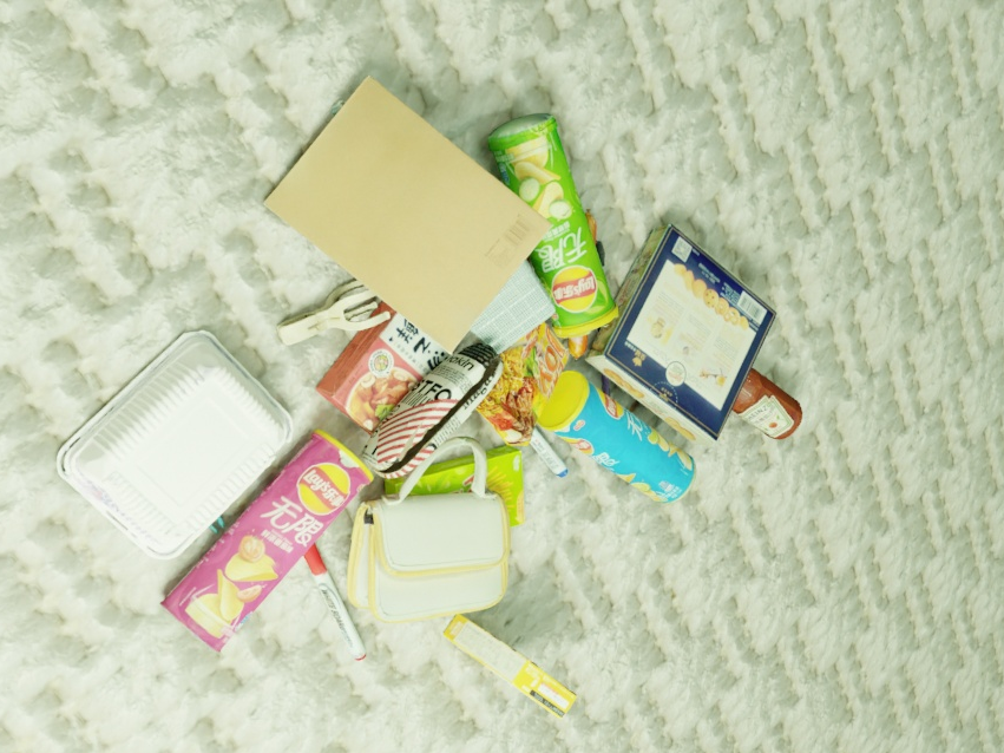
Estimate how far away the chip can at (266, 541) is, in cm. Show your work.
Edges: (349, 449), (188, 628)
Real span parallel to the image plane ≈ 21.9 cm
Apparent span = sqrt((349 - 188)^2 + (628 - 449)^2) = 241 px
Focal length ≈ 1080 px
Depth = focal length * real span / apparent span = 1080 * 21.9 / 241 = 98.1 cm
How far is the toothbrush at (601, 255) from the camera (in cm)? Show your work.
Edges: (601, 243), (607, 395)
Real span parallel to the image plane ≈ 16.9 cm
Apparent span = sqrt((607 - 601)^2 + (395 - 243)^2) = 152 px
Depth = focal length * real span / apparent span = 1080 * 16.9 / 152 = 120.1 cm
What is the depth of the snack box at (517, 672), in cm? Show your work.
Edges: (449, 622), (570, 707)
Real span parallel to the image plane ≈ 15.6 cm
Apparent span = sqrt((570 - 449)^2 + (707 - 622)^2) = 148 px
Depth = focal length * real span / apparent span = 1080 * 15.6 / 148 = 113.8 cm
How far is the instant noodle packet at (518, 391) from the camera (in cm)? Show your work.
Edges: (550, 325), (497, 433)
Real span parallel to the image plane ≈ 12.5 cm
Apparent span = sqrt((550 - 497)^2 + (433 - 325)^2) = 120 px
Depth = focal length * real span / apparent span = 1080 * 12.5 / 120 = 112.5 cm
